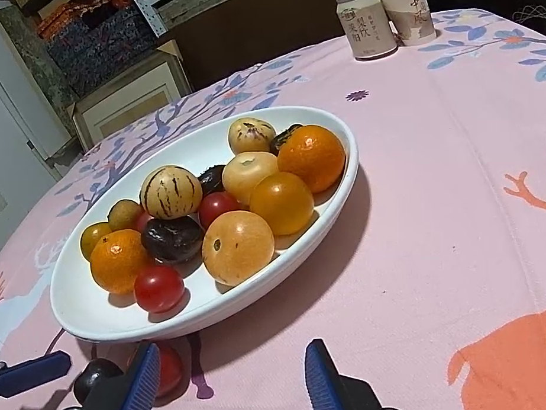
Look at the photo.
(1) More than 7.3 cm wide: is that true of the cherry tomato seen at 160,287? Answer yes or no.
Solution: no
(2) Give the depth of the cherry tomato seen at 160,287 relative to the camera. Answer in a sentence.
Solution: The range from the camera to the cherry tomato seen at 160,287 is 21.0 cm.
(3) Give me the depth of the white plate. Answer in a sentence.
Solution: The camera is separated from the white plate by 25.6 cm.
